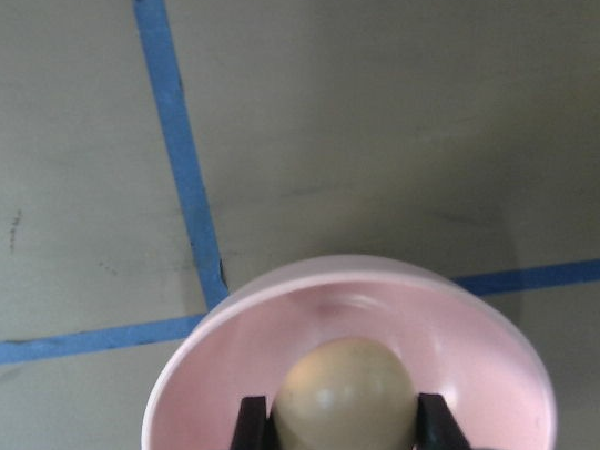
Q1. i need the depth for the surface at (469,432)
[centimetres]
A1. 19.6 centimetres

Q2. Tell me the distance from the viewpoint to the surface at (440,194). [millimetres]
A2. 192 millimetres

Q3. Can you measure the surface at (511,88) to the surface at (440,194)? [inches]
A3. 1.7 inches

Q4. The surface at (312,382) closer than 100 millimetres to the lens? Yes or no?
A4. No

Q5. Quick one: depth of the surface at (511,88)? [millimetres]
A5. 179 millimetres

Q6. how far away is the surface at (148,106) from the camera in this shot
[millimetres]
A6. 178 millimetres

